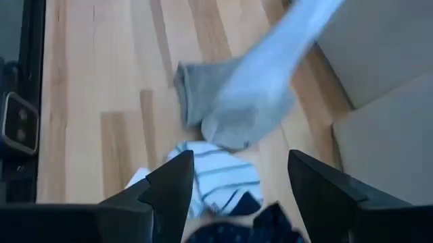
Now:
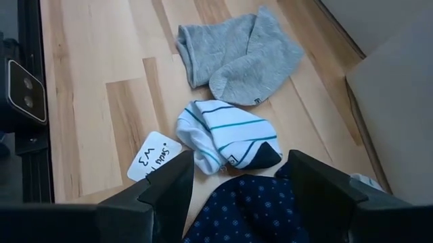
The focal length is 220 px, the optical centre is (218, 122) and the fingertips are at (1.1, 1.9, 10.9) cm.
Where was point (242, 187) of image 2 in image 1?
[220, 235]
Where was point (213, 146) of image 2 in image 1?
[198, 192]
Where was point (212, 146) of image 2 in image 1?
[197, 192]
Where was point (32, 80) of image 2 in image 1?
[28, 111]
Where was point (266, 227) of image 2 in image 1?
out of view
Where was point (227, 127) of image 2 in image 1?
[214, 173]
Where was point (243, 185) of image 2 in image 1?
[222, 233]
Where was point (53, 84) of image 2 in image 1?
[48, 109]
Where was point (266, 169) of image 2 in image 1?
[247, 215]
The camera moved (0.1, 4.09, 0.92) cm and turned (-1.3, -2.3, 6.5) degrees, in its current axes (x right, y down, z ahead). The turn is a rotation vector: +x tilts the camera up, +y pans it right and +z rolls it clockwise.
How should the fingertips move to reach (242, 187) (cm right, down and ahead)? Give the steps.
Match in image 1: (220, 235)
Lens distortion: small
With the camera's turn undone = (220, 235) rotated by (1.3, 2.3, -6.5) degrees = (241, 228)
Shift in y = 228 - 187 = 41 px
Pixels from centre = 228 - 122 = 106 px
Depth = (focal length × move down - pixels from centre × move ahead) / shift = (220 × 4.09 - 106 × 0.92) / 41 = (899.8 - 97.52) / 41 = 802.28 / 41 = 19.6 cm
Right of the camera = (x - centre x) × depth / focal length = (242 - 218) × 19.6 / 220 = 2.1 cm
Down from the camera = (y - centre y) × depth / focal length = (187 - 122) × 19.6 / 220 = 5.8 cm
From the fingertips = (right, down, depth) - fingertips = (2.1, 5.8, 19.6) - (1.1, 1.9, 10.9) = (1.0, 3.9, 8.7) cm
Between the fingers? no
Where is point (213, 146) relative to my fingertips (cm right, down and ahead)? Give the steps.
Match in image 1: (198, 192)
Lens distortion: small
With the camera's turn undone = (198, 192) rotated by (1.3, 2.3, -6.5) degrees = (215, 188)
Shift in y = 188 - 146 = 42 px
Pixels from centre = 188 - 122 = 66 px
Depth = (focal length × move down - pixels from centre × move ahead) / shift = (220 × 4.09 - 66 × 0.92) / 42 = (899.8 - 60.72) / 42 = 839.08 / 42 = 20.0 cm
Right of the camera = (x - centre x) × depth / focal length = (213 - 218) × 20.0 / 220 = -0.5 cm
Down from the camera = (y - centre y) × depth / focal length = (146 - 122) × 20.0 / 220 = 2.2 cm
From the fingertips = (right, down, depth) - fingertips = (-0.5, 2.2, 20.0) - (1.1, 1.9, 10.9) = (-1.6, 0.3, 9.1) cm
Between the fingers? no
